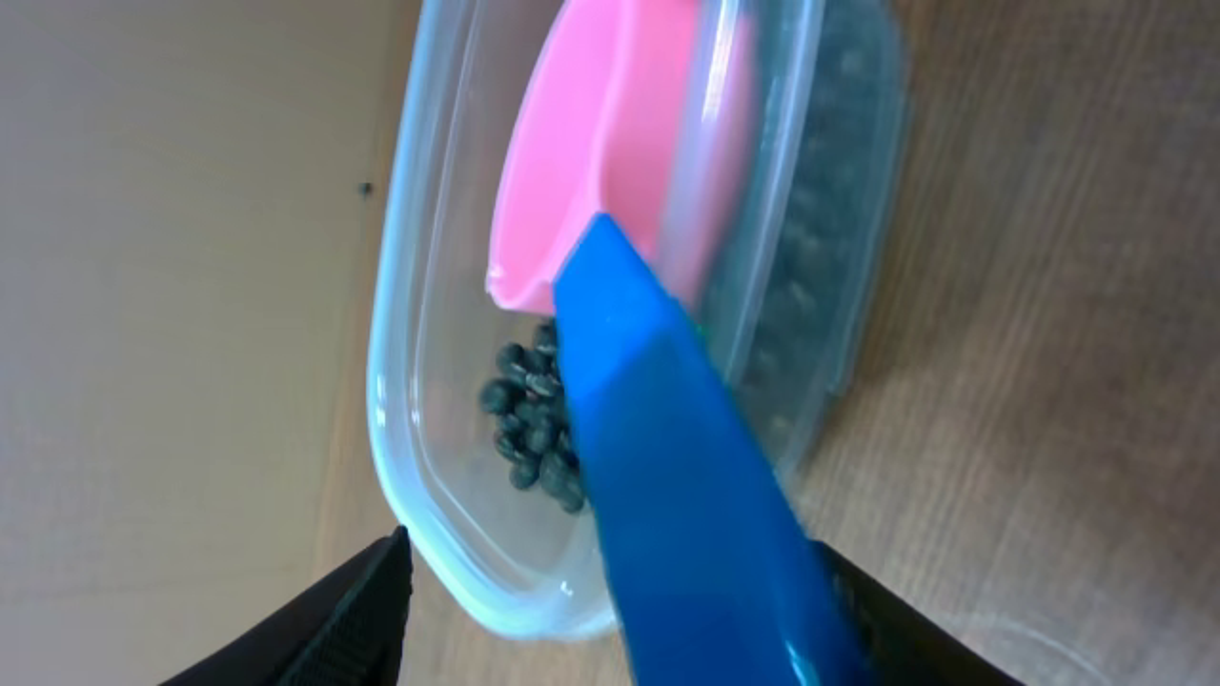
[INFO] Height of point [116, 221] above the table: 0.14 meters.
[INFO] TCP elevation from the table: 0.07 meters.
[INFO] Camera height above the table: 0.13 meters.
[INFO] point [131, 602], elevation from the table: 0.11 meters.
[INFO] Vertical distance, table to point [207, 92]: 0.10 meters.
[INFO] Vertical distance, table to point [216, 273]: 0.09 meters.
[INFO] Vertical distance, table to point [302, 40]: 0.05 meters.
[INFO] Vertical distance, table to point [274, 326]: 0.05 meters.
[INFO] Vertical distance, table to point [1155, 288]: 0.00 meters.
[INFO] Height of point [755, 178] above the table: 0.07 meters.
